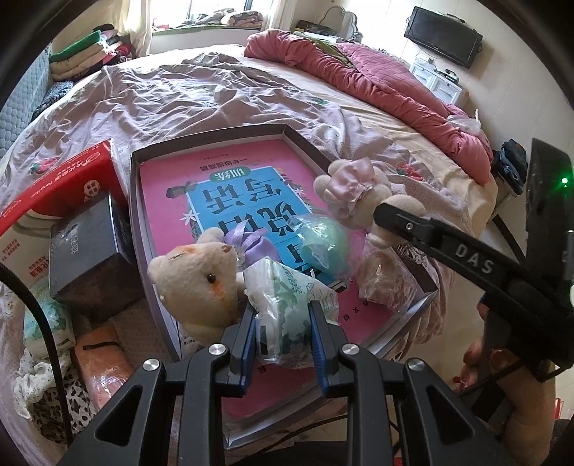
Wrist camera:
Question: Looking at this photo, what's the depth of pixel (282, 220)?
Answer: 0.220 metres

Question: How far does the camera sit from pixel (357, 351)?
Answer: 0.074 metres

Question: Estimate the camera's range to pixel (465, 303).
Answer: 0.839 metres

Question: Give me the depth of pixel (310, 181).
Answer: 0.266 metres

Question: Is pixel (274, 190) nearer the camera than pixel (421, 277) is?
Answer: No

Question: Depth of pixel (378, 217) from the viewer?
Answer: 0.148 metres

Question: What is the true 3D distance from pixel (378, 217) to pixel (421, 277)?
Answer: 0.099 metres

